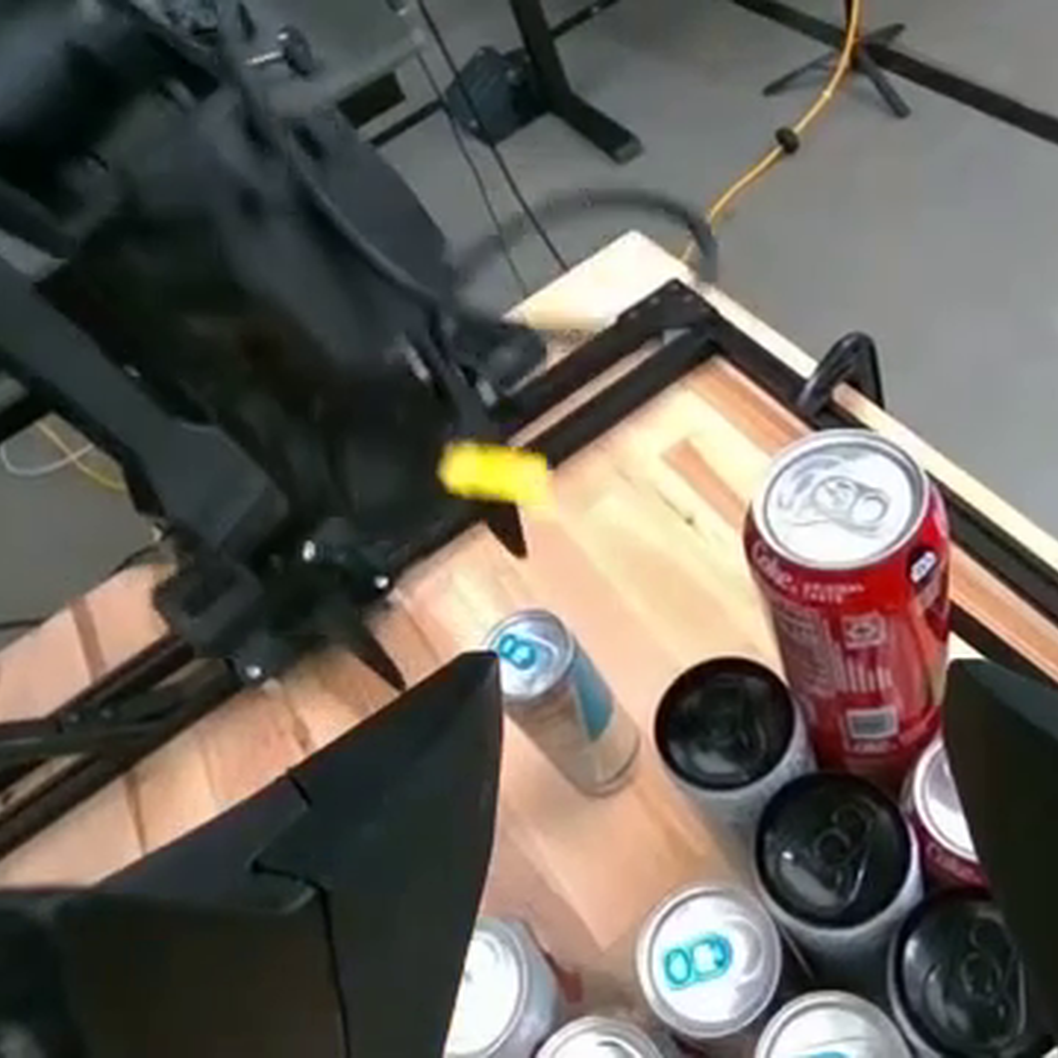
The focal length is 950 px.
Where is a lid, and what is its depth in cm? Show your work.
Position in the image: (730, 715)
Edges: (656, 724), (794, 724)
Size in pixels = 794 − 656 = 138 px
Physical size ≈ 5.4 cm
Distance = focal length × physical size ÷ size in pixels = 950 × 5.4 ÷ 138 = 37.2 cm
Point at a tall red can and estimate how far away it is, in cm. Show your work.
Position in the image: (847, 527)
Edges: (768, 608), (947, 608)
Size in pixels = 947 − 768 = 179 px
Physical size ≈ 5.8 cm
Distance = focal length × physical size ÷ size in pixels = 950 × 5.8 ÷ 179 = 30.8 cm
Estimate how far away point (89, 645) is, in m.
0.741
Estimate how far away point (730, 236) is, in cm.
219.6
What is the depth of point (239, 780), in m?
0.636
